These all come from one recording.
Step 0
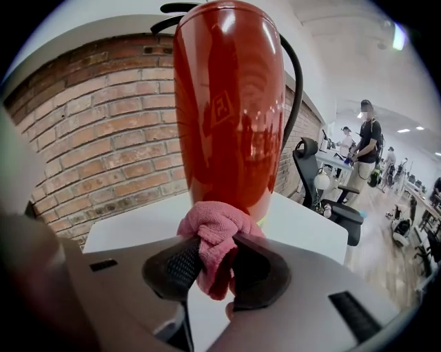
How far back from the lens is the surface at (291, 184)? about 142 centimeters
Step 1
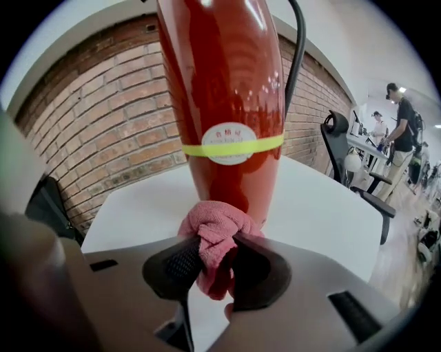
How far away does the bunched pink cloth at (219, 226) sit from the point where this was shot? about 9 centimeters
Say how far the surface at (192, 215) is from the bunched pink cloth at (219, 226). about 3 centimeters
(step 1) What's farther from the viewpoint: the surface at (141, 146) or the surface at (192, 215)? the surface at (141, 146)
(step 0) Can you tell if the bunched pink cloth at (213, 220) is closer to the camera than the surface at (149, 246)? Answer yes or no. no
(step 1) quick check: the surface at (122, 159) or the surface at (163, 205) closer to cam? the surface at (163, 205)
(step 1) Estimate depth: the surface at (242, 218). about 10 centimeters
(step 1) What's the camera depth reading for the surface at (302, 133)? about 66 centimeters
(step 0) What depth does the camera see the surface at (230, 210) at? about 10 centimeters
